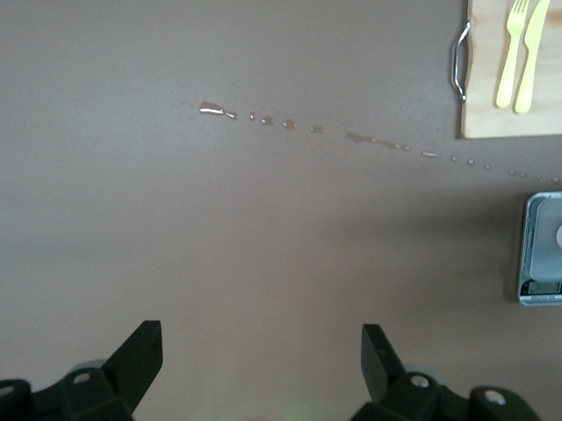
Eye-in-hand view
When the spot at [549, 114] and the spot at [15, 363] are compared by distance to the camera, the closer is the spot at [549, 114].
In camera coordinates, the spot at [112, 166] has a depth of 58cm.
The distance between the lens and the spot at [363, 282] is 62cm.
